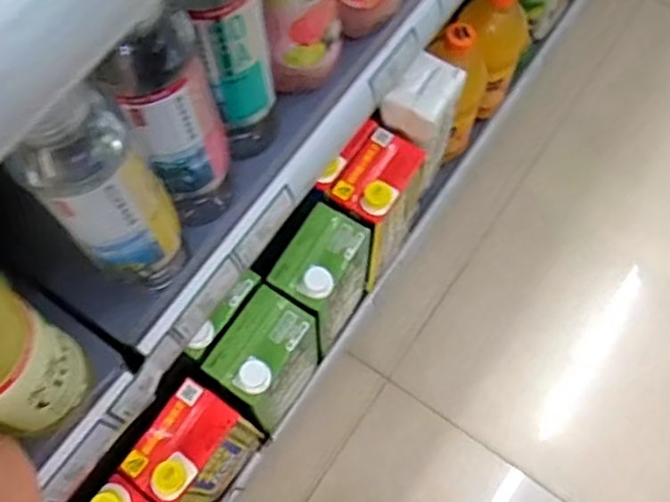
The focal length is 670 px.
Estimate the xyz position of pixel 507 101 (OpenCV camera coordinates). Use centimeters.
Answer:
(23.2, -20.1, 89.6)

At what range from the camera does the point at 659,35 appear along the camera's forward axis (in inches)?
43.85

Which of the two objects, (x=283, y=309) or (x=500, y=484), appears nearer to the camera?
(x=283, y=309)

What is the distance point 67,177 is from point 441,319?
0.682 m

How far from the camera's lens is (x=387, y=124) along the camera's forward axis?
65.8 cm

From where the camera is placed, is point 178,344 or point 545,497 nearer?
point 178,344

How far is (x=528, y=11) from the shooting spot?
774 millimetres

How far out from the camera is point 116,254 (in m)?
0.362

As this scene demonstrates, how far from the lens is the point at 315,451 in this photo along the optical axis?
2.756ft

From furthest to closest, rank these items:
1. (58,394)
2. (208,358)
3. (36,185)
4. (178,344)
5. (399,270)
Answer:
(399,270) → (208,358) → (178,344) → (58,394) → (36,185)

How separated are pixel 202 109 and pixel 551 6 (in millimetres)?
683

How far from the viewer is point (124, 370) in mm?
415

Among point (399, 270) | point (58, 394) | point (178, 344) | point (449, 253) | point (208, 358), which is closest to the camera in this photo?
point (58, 394)

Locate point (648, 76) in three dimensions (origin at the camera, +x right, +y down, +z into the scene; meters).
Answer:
(0.562, -0.314, 1.196)

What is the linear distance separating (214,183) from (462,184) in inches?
21.59

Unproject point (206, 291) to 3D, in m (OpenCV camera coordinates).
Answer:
(-0.087, 0.027, 0.449)

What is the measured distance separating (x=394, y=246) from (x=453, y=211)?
188 millimetres

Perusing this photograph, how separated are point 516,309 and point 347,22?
597 millimetres

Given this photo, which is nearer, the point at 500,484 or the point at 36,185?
the point at 36,185

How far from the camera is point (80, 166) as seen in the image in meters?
0.297

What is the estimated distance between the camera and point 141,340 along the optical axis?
421 mm

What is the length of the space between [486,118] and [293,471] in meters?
0.506

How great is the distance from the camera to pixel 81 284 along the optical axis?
1.433 ft
